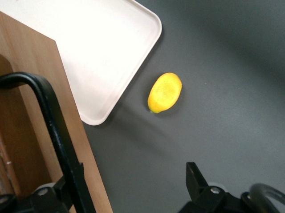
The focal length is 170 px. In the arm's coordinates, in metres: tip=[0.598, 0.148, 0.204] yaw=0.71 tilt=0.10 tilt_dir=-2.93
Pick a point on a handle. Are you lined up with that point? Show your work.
Handle: pixel (53, 133)
Spot straight below the gripper: (149, 122)
Error right in the image ≈ -0.041 m
Error up in the image ≈ 0.042 m (measured in the arm's xy plane; from this camera angle, the point appears below the landing spot)
Image right, in the arm's axes = (cos(yaw), sin(yaw)) = (cos(0.71), sin(0.71)) = (0.758, 0.652)
Image up, in the arm's axes = (-sin(yaw), cos(yaw)) = (-0.652, 0.758)
Move = error right × image right + error up × image up = -0.041 × (0.758, 0.652) + 0.042 × (-0.652, 0.758) = (-0.058, 0.005) m
New position = tip + move = (0.598, 0.148) + (-0.058, 0.005) = (0.540, 0.153) m
Distance to move = √((-0.058)² + 0.005²) = 0.058 m
Lined up (within 0.02 m)? 0.058 ≥ 0.02, so no
